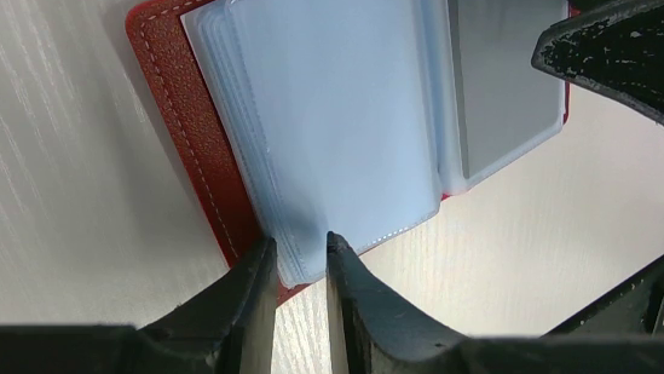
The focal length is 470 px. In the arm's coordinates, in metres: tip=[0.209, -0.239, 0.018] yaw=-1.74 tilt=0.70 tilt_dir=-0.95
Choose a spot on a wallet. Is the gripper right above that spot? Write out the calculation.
Wallet: at (342, 81)
Where the gripper would land: (296, 244)
Gap right in the picture ≈ 0.014 m
Gap up in the picture ≈ 0.050 m
Picture right, in the arm's axes = (cos(yaw), sin(yaw)) = (cos(-1.74), sin(-1.74)) = (-0.168, -0.986)
Picture up, in the arm's axes = (-sin(yaw), cos(yaw)) = (0.986, -0.168)
Move = gap right · picture right + gap up · picture up = 0.014 · (-0.168, -0.986) + 0.050 · (0.986, -0.168) = (0.047, -0.022) m
Goal = tip + move = (0.209, -0.239) + (0.047, -0.022) = (0.256, -0.261) m
Length of the move = √(0.047² + (-0.022)²) = 0.052 m
Lined up (within 0.02 m)? 0.052 ≥ 0.02, so no
